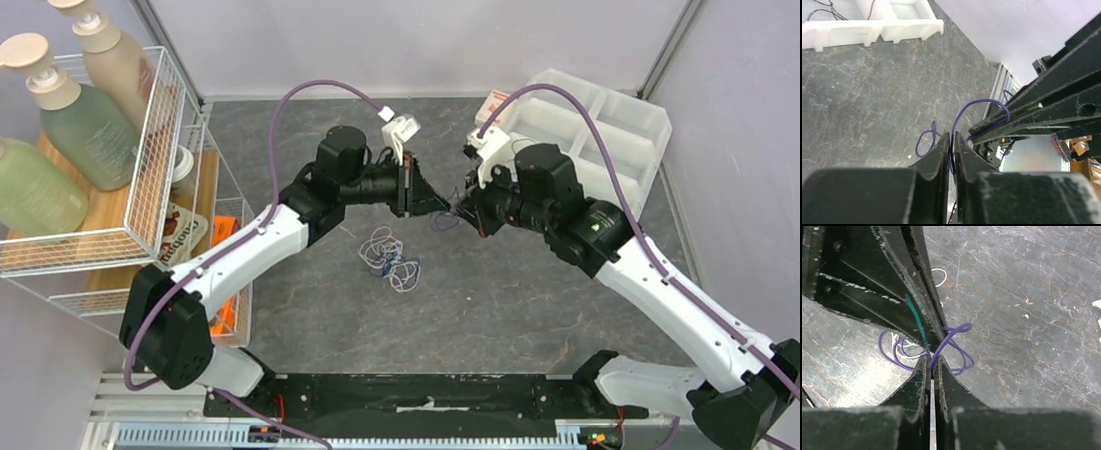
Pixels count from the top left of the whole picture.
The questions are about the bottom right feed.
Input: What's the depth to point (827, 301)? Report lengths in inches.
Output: 5.4 in or so.
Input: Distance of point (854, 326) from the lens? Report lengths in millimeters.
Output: I'd say 426 mm.
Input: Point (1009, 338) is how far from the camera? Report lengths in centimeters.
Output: Around 40.5 cm.
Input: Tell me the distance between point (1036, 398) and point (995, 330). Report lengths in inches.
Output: approx 4.7 in
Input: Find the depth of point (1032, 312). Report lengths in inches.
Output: Around 16.1 in.
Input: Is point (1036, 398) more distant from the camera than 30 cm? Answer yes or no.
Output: Yes
